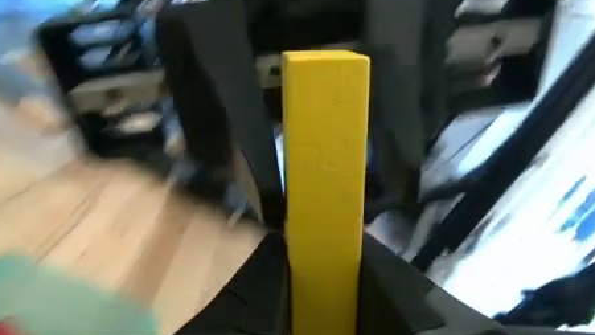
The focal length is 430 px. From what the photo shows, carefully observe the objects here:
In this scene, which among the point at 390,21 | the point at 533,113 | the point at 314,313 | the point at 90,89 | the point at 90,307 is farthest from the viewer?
the point at 533,113

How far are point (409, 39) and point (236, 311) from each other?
9.6 cm

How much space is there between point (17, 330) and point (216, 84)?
1.023 ft

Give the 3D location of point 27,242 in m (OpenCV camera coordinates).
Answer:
(-0.265, 0.074, 0.400)

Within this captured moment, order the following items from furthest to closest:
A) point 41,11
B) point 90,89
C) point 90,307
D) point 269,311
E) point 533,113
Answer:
1. point 41,11
2. point 533,113
3. point 90,307
4. point 90,89
5. point 269,311

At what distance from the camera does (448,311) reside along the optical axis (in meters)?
0.07

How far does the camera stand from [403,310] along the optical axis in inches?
2.63

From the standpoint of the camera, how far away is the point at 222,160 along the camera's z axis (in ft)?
0.47

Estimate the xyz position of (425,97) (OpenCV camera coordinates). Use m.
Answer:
(0.034, -0.019, 0.119)

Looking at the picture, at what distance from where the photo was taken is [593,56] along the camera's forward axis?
0.57 meters

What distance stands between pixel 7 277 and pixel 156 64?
24.1 cm

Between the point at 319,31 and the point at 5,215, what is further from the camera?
the point at 5,215

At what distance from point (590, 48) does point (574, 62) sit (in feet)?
0.08

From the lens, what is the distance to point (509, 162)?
621 millimetres

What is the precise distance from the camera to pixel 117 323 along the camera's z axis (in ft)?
1.06

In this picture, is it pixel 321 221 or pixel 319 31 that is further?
pixel 319 31

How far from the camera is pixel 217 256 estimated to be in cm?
55.6

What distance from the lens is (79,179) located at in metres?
0.53

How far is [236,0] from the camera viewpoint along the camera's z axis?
13.3 centimetres

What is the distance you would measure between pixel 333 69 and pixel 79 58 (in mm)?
117

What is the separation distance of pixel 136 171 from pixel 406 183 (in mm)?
580

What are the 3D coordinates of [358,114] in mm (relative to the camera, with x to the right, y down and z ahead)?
(11, -10, 79)

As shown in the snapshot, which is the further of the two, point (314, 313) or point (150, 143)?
point (150, 143)
